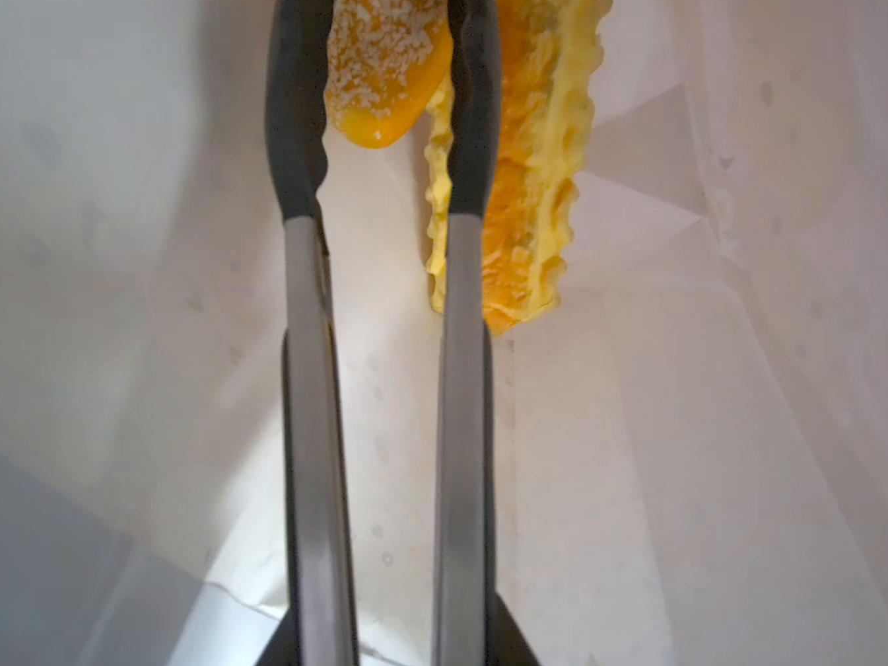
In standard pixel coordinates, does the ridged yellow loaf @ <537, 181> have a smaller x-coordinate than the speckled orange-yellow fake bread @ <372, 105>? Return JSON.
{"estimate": "no"}
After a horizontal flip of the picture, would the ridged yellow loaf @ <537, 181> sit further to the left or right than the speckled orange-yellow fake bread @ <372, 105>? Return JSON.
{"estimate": "left"}
